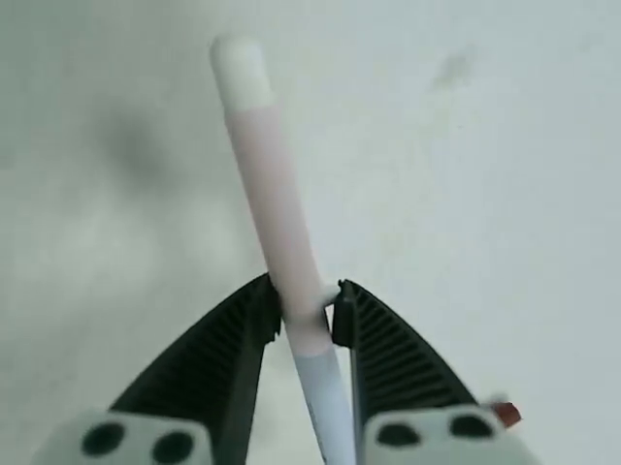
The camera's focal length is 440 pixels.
<question>Looking at this photo, what's the depth of the worktop seen at (x=505, y=145)?</question>
<answer>0.192 m.</answer>
<question>Given 0.08 m, is the white pen seen at (x=279, y=209) nearer the camera than that?</question>
<answer>No.</answer>
<question>distance from the point at (x=267, y=415) to the worktop seen at (x=505, y=145)?</question>
<answer>0.158 m.</answer>
<question>Looking at this photo, what's the depth of the point at (x=355, y=82)?</question>
<answer>0.170 m.</answer>
<question>Depth to the point at (x=213, y=86), please.</question>
<answer>0.158 m.</answer>
<question>i need the depth for the point at (x=1, y=226)</question>
<answer>0.154 m.</answer>
<question>Next, the distance between the white pen seen at (x=279, y=209) and the point at (x=401, y=247).</question>
<answer>0.082 m.</answer>
